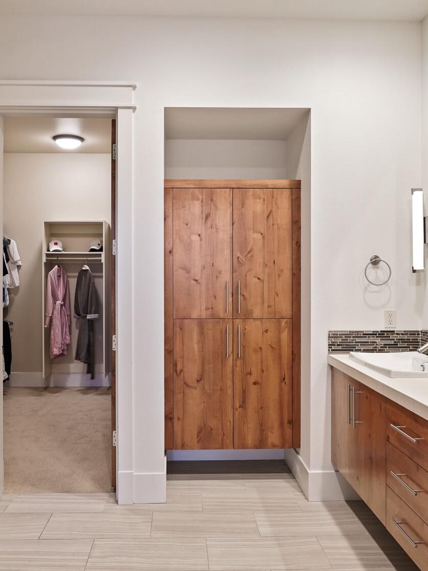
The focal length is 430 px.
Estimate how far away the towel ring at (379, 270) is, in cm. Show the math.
Edge pixels: (376, 254), (376, 286)
Actual size ~ 20.7 cm
Size in pixels = 286 - 254 = 32 px
Distance from the camera = focal length * actual size / size in pixels = 430 * 20.7 / 32 = 278.2 cm
